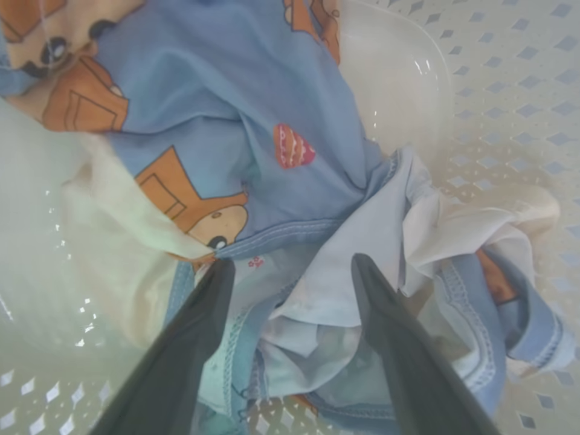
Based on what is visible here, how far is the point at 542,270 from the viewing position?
110 mm

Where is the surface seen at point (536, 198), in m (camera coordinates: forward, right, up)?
(0.103, 0.089, 0.007)

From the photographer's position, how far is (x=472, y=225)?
9.3 centimetres

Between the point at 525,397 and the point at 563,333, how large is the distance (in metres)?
0.039

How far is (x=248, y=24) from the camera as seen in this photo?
87mm

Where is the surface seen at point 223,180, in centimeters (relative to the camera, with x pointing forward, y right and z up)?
(9.1, -2.0, 1.1)

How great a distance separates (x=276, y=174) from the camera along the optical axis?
92 millimetres

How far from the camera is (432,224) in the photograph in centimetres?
10.1

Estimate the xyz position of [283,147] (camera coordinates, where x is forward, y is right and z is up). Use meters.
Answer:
(0.091, -0.002, 0.021)

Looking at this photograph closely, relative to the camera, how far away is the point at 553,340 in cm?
8.8

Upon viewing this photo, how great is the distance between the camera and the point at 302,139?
0.302ft

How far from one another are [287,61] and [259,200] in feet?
0.144

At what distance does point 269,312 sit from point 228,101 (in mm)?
64

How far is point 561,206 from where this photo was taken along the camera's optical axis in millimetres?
103

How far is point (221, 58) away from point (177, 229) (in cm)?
5.3

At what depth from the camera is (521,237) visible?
9.7 cm

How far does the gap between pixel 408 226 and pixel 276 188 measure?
0.046 m
